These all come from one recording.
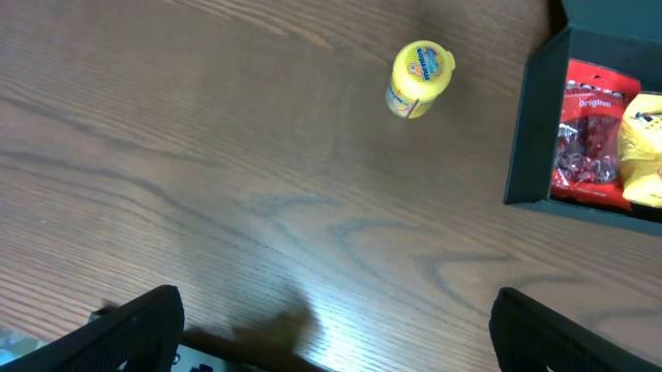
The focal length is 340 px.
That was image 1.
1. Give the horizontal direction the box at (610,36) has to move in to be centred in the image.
left
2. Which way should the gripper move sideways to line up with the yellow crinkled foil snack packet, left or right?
right
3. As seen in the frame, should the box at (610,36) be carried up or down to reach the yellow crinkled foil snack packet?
down
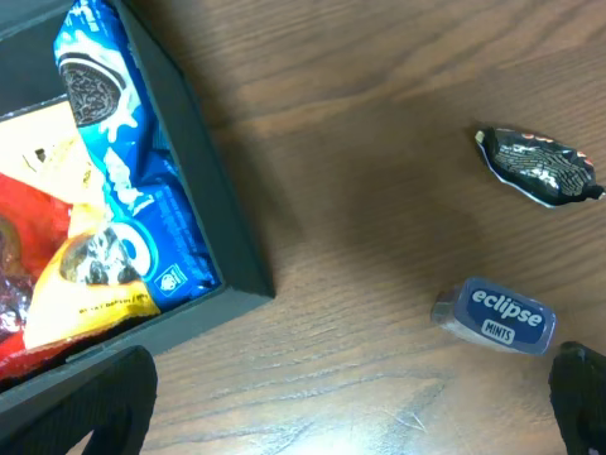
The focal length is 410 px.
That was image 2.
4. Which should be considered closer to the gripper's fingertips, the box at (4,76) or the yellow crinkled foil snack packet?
the yellow crinkled foil snack packet
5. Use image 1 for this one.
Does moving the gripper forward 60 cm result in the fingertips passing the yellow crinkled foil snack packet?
yes
